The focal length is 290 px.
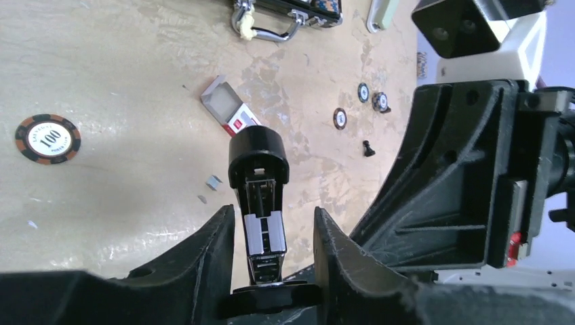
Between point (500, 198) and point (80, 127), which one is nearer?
point (500, 198)

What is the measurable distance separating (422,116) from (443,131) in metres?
0.021

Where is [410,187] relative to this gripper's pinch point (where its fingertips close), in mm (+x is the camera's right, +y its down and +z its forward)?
(71, -13, 6)

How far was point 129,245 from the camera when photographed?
0.277m

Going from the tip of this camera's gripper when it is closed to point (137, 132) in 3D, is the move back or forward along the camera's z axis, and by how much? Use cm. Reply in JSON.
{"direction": "forward", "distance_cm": 13.0}

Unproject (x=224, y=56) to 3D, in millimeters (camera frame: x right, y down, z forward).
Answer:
(-81, -130, 346)

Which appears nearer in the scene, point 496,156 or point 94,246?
point 496,156

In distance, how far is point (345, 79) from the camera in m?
0.539

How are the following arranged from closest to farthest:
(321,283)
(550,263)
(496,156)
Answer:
(321,283)
(496,156)
(550,263)

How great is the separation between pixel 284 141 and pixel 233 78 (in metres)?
0.117

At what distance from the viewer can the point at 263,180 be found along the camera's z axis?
0.145 m

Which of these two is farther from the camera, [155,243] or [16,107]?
[155,243]

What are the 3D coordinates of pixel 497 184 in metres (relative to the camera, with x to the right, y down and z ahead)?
(0.106, 0.010, 0.149)

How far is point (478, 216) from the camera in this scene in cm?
15.4

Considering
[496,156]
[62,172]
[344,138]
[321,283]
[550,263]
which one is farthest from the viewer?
[550,263]

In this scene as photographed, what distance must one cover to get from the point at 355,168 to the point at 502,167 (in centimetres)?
43.0

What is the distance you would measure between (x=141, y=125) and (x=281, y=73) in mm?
212

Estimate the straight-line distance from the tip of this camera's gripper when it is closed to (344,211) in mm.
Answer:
424

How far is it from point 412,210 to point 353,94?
17.51 inches

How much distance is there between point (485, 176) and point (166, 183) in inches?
10.87

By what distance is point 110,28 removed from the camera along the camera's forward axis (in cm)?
25.8

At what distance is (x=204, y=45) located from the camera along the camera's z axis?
326 mm

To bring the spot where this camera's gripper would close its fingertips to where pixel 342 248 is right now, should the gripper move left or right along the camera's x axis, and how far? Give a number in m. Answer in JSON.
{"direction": "right", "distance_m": 0.025}

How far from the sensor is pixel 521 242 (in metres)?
0.152

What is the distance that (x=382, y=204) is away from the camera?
0.159 metres

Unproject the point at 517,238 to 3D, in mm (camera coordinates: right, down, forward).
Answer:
(119, 39, 152)

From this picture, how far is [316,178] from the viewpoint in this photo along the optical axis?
48.5 cm
